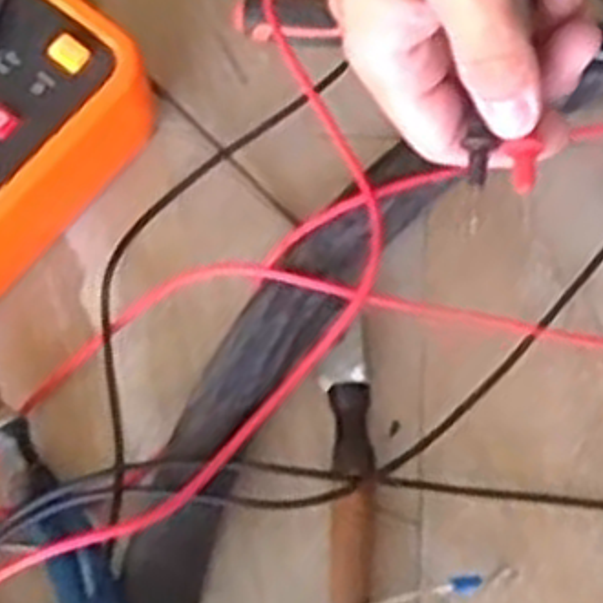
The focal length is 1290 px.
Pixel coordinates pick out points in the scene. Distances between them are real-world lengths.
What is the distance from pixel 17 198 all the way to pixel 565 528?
0.848 ft

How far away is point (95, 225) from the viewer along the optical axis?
0.575 m

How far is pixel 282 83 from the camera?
1.954 ft

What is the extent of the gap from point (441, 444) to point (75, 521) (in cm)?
14.8

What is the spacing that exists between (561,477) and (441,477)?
51 millimetres

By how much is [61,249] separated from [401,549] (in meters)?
0.195

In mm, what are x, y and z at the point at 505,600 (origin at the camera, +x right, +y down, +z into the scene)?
(81, 118, 521)

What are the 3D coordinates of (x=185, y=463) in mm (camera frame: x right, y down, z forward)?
(-45, 62, 514)

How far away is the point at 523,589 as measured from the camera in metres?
0.520

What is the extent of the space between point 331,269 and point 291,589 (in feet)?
0.425

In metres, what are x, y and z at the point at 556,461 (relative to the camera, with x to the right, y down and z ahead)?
(0.106, 0.066, 0.540)

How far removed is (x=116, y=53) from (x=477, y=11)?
20.7 cm

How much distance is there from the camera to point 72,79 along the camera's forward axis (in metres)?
0.532

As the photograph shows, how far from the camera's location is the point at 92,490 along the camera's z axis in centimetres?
51.4

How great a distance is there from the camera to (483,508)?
1.750ft

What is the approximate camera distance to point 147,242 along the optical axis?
1.885 ft

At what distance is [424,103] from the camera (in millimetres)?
407

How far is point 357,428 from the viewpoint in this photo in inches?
20.93
